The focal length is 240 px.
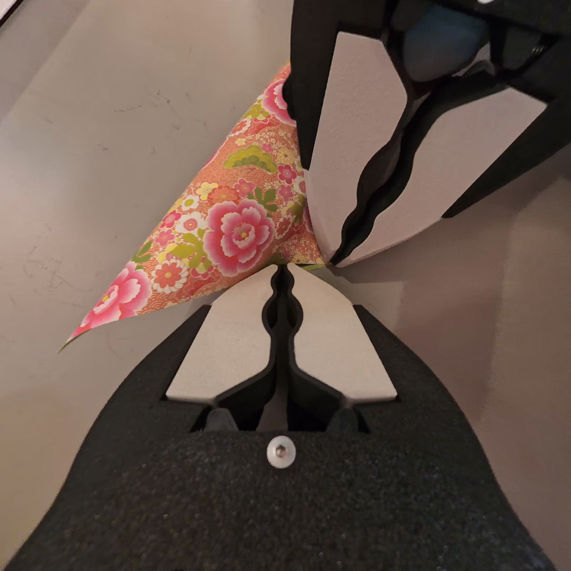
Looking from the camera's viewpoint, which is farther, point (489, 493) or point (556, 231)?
point (556, 231)

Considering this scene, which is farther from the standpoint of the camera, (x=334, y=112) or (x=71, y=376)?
(x=71, y=376)

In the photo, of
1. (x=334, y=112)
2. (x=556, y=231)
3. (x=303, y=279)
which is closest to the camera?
(x=334, y=112)

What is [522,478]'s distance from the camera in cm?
11.8

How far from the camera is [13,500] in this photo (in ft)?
0.459

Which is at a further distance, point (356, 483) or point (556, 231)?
point (556, 231)

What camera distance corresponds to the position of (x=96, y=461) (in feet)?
0.167

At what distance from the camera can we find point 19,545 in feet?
0.446

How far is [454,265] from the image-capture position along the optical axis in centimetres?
13.7

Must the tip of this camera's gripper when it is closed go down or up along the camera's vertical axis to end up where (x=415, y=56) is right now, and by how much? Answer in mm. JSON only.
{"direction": "up", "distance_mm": 64}

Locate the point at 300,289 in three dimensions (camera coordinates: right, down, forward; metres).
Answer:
(0.007, 0.002, 0.104)

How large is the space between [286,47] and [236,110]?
0.059 m

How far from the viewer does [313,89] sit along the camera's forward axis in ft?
0.257

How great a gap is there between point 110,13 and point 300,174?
0.757 feet

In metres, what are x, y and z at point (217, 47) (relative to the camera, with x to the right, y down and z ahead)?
(-0.050, -0.175, 0.176)

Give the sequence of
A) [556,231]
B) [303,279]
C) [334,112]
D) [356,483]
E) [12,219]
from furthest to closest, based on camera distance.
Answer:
[12,219] > [556,231] > [303,279] > [334,112] > [356,483]

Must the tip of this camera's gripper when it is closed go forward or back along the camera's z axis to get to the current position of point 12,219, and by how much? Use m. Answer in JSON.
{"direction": "forward", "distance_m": 0.027}

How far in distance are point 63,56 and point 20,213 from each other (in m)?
0.131

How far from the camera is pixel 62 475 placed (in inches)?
5.50

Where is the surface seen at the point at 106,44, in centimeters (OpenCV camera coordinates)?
(-13.9, -18.8, 18.7)

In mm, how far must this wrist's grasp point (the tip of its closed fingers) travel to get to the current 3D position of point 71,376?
147

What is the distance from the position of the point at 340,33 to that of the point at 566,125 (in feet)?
0.229

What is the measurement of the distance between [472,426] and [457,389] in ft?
0.063

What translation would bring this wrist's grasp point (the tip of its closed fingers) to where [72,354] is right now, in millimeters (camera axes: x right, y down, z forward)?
(-133, 53, 8)

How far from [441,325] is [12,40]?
0.388 metres

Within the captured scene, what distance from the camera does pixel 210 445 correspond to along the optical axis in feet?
0.164

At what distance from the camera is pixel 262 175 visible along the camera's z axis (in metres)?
0.109
